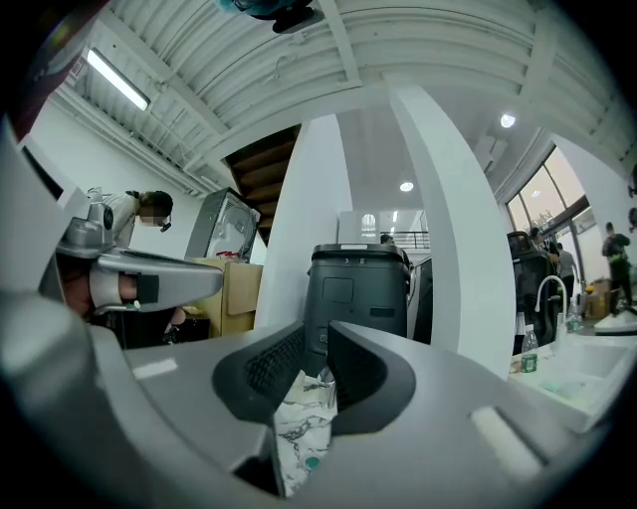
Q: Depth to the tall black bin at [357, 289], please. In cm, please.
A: 70.1 centimeters.
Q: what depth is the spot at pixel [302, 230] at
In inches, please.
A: 42.6 inches.
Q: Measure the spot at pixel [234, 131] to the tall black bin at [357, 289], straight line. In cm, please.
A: 203.1 centimeters.
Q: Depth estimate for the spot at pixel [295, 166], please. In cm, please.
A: 102.0 centimeters.
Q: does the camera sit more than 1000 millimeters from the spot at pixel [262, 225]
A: Yes.
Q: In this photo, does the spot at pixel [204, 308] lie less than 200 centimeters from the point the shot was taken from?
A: Yes.
